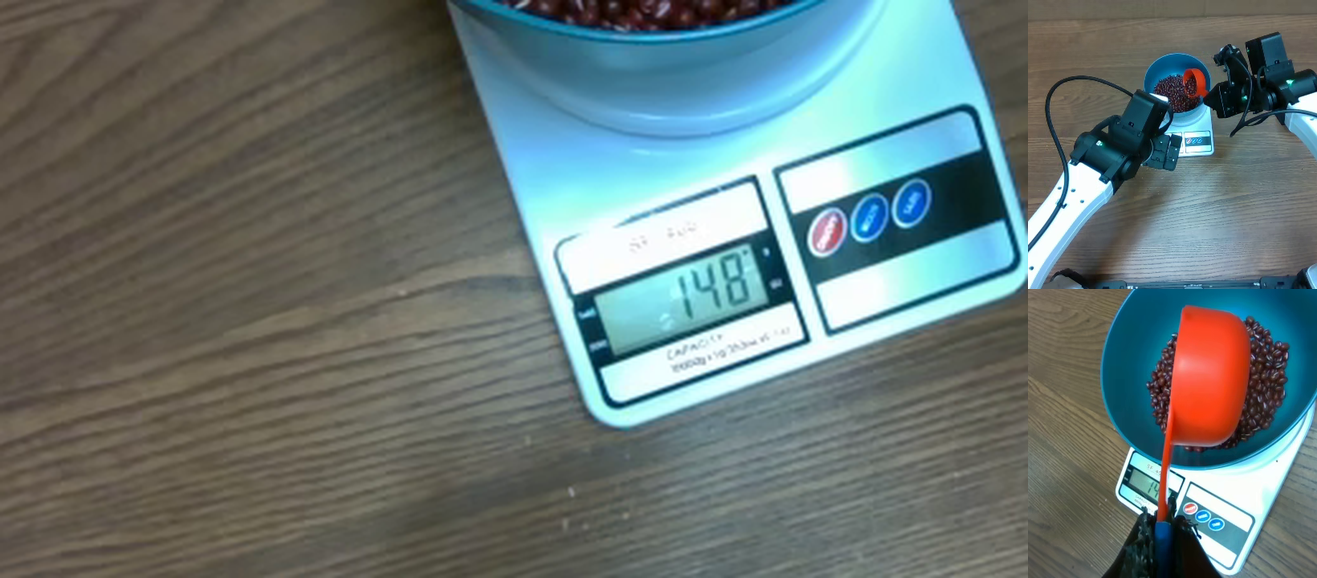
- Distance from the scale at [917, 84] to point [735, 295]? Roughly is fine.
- 9 centimeters
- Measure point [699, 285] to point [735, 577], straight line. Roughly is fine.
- 10 centimeters
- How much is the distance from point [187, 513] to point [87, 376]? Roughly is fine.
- 6 centimeters
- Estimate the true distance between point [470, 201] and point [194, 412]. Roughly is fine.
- 12 centimeters
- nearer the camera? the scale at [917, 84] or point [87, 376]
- The scale at [917, 84]
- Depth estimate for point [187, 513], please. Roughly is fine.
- 29 centimeters
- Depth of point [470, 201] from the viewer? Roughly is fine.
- 29 centimeters
